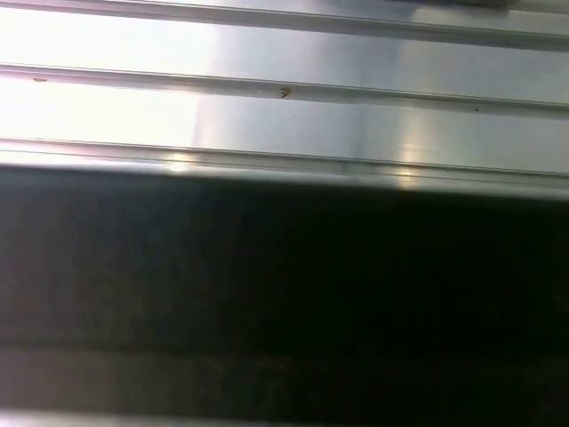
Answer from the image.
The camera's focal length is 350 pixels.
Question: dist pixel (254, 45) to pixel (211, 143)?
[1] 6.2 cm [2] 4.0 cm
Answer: [1] 6.2 cm

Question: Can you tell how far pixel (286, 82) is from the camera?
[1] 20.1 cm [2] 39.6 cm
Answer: [1] 20.1 cm

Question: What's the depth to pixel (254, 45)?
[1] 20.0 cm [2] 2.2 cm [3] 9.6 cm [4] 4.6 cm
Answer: [1] 20.0 cm

